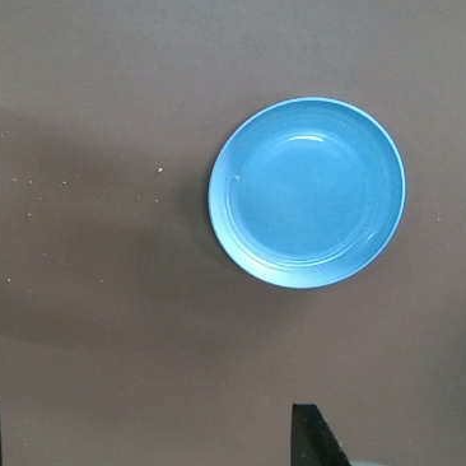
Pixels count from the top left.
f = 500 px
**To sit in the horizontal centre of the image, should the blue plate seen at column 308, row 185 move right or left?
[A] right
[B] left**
B

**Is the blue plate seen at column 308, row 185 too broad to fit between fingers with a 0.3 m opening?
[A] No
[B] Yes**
A

